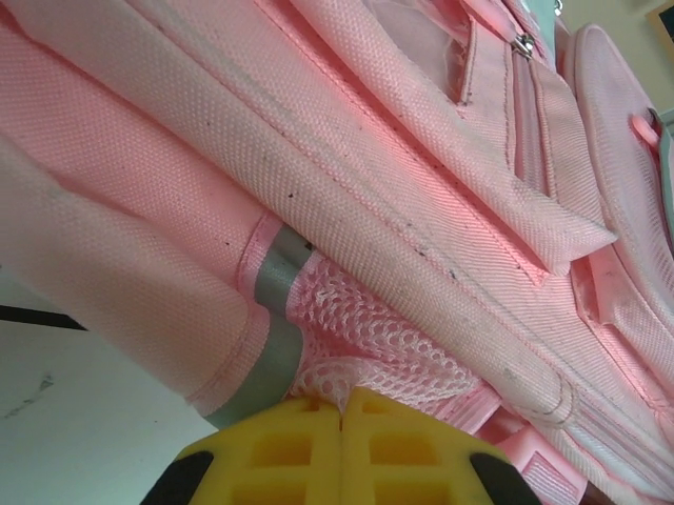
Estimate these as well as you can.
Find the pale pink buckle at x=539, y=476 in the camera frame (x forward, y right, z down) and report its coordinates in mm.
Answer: 124, 62, 67
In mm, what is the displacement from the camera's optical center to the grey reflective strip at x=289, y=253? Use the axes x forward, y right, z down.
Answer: 85, -9, 0
